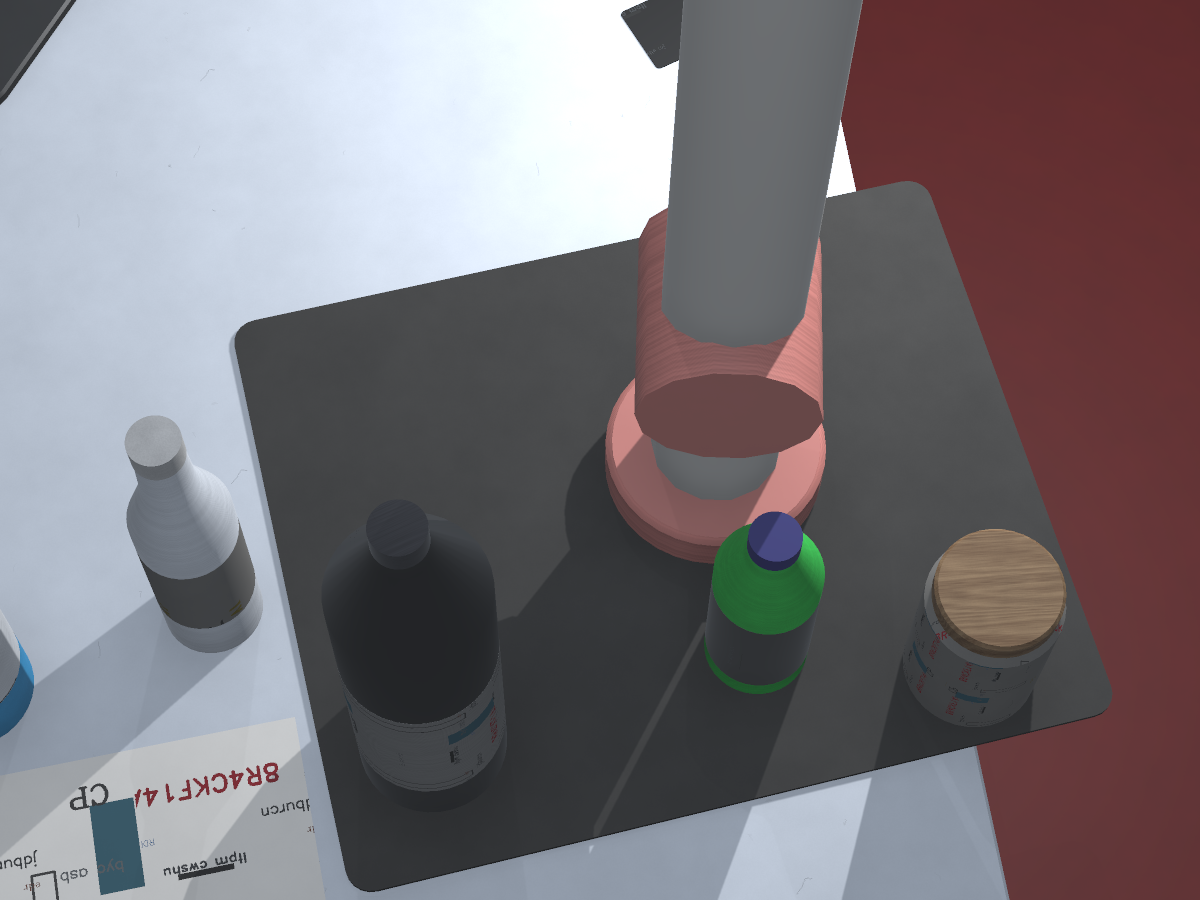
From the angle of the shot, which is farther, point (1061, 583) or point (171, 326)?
point (171, 326)

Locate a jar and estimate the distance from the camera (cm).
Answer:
(984,627), 131.7 cm

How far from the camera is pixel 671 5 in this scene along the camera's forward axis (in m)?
1.655

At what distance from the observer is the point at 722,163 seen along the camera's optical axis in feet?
3.668

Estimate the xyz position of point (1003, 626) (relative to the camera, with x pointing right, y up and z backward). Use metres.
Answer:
(0.223, -0.098, -1.317)

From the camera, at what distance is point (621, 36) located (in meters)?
1.645

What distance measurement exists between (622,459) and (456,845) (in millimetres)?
256

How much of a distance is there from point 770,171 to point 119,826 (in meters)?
0.576

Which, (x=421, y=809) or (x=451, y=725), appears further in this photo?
(x=421, y=809)

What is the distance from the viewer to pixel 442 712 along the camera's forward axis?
1250 mm

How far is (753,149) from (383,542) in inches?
10.04

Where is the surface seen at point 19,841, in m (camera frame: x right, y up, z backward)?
(-0.339, -0.229, -1.391)

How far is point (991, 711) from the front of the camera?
1.394 meters

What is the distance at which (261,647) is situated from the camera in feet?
4.741

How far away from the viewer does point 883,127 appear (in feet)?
7.905

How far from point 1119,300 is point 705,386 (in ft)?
3.751

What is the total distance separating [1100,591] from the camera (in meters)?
2.188
